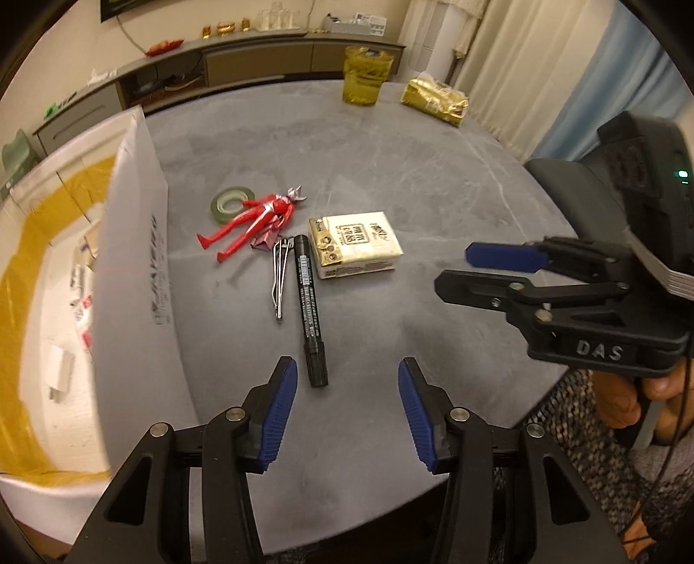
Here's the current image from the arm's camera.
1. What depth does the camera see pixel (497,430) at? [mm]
Looks like 71 millimetres.
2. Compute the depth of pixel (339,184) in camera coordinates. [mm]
It's about 297 millimetres away.
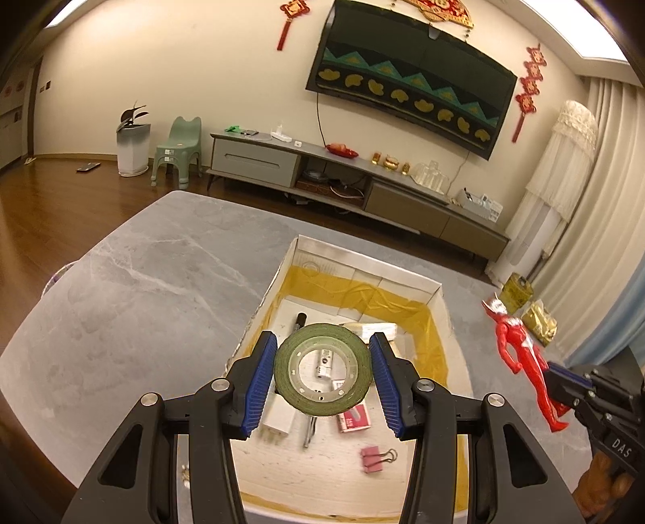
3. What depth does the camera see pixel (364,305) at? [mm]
Looks like 374 millimetres.
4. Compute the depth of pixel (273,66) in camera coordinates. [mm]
It's about 1312 millimetres away.
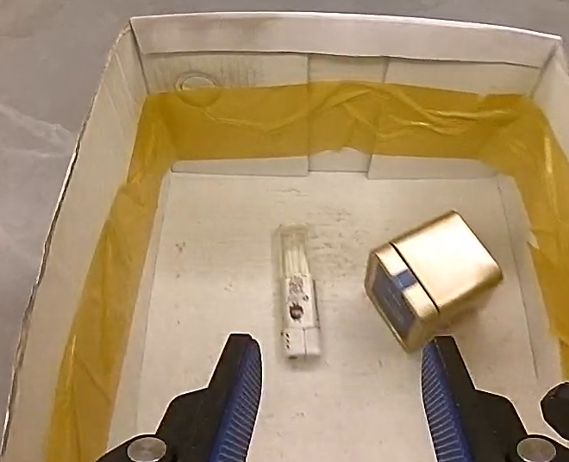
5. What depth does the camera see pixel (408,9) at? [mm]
Looks like 441 millimetres.
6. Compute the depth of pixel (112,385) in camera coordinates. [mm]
It's about 233 millimetres away.
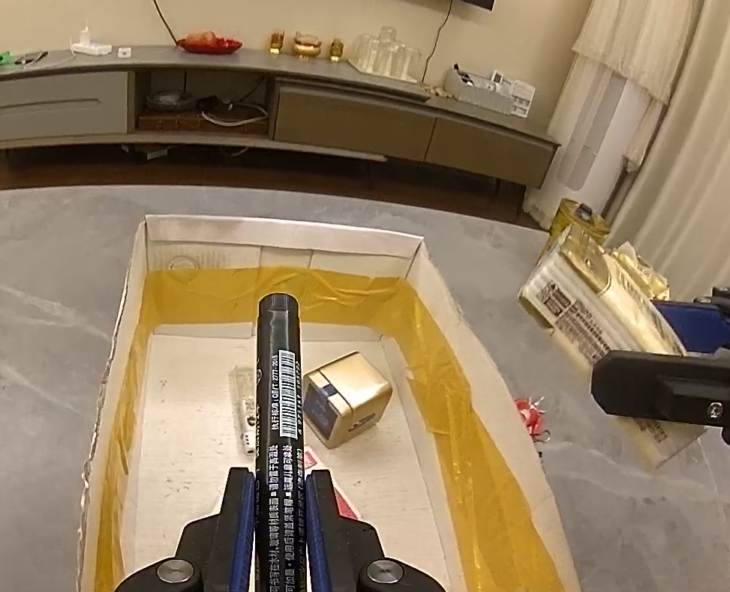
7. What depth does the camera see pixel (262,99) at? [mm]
Looks like 1698 millimetres.
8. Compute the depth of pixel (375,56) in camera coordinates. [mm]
It's about 1623 millimetres away.
